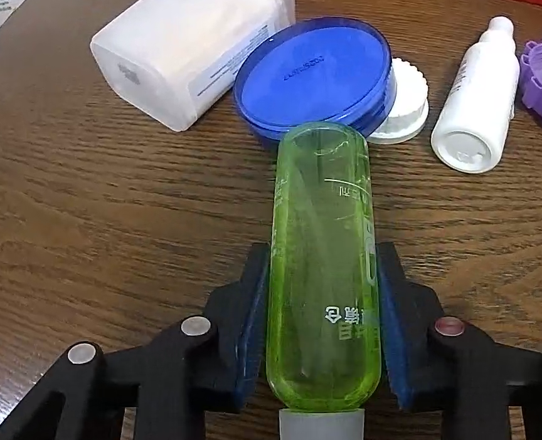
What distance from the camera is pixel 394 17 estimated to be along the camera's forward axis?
18.8 centimetres

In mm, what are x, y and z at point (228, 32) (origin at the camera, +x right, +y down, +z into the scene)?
(-20, -77, 147)

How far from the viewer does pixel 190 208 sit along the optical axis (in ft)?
0.485

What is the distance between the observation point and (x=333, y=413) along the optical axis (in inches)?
3.42

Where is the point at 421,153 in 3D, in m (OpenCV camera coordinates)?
(0.061, -0.026, 0.146)

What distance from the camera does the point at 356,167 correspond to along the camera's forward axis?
0.114m

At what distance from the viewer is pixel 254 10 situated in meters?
0.151

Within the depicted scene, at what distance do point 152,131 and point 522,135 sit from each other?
0.169 m

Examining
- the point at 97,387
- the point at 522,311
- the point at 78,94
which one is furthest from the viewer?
the point at 78,94

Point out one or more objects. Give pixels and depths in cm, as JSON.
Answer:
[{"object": "bench", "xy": [73, 245], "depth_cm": 14.6}, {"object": "blue lid", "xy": [313, 76], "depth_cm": 13.9}, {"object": "green bottle", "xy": [322, 257], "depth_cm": 9.9}]

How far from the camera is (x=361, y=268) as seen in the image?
0.098 meters

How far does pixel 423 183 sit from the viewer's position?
14.0cm

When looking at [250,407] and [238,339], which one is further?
[250,407]

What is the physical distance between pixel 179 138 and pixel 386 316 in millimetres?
117

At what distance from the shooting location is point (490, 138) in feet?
0.386

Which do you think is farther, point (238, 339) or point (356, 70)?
point (356, 70)

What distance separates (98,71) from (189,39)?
85mm

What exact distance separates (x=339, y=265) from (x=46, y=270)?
121 millimetres
